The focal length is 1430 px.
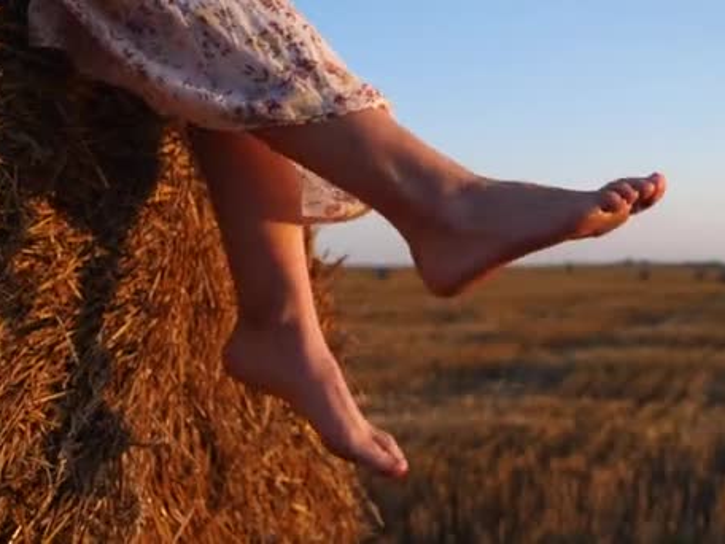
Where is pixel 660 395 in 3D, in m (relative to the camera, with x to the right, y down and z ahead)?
(1.73, 0.72, 8.26)

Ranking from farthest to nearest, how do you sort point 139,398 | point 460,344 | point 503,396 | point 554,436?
point 460,344 > point 503,396 > point 554,436 > point 139,398

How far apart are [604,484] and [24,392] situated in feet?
10.0

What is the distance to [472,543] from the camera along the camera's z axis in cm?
407

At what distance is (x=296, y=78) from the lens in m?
1.81

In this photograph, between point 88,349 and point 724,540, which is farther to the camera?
point 724,540

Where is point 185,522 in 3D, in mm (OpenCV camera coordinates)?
(-289, 409, 2338)

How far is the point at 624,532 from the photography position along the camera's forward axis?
13.8 feet

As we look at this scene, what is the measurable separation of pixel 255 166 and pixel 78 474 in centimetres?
50

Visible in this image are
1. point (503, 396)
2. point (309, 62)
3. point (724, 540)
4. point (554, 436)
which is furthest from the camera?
point (503, 396)

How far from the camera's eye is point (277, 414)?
2.77 m

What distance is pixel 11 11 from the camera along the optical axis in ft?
6.39

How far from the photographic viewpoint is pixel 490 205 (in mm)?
1792

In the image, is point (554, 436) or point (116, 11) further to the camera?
point (554, 436)

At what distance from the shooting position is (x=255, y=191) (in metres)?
2.04

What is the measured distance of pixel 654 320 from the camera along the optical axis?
16873 millimetres

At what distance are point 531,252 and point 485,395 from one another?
6560mm

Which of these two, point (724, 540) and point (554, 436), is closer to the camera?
point (724, 540)

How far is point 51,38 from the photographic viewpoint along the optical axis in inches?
75.2

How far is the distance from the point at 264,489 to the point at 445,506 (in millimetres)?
1770

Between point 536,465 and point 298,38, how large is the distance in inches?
137

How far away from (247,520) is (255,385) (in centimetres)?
57

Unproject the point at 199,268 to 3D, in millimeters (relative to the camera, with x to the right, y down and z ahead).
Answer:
(-275, -7, 2416)
